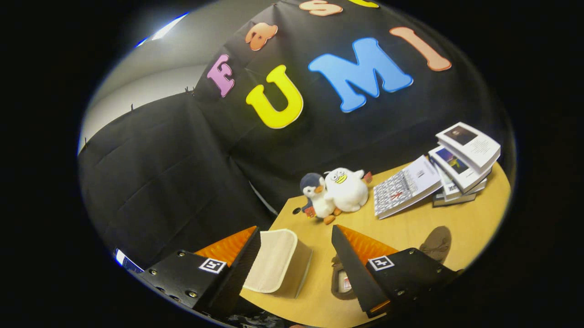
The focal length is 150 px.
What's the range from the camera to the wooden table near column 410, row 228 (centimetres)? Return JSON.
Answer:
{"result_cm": 32.6}
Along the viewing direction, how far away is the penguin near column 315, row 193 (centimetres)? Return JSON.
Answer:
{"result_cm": 56.2}
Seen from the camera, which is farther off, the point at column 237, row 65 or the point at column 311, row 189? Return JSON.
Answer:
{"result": "point at column 237, row 65"}
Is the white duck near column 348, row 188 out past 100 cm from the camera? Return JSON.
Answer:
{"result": false}
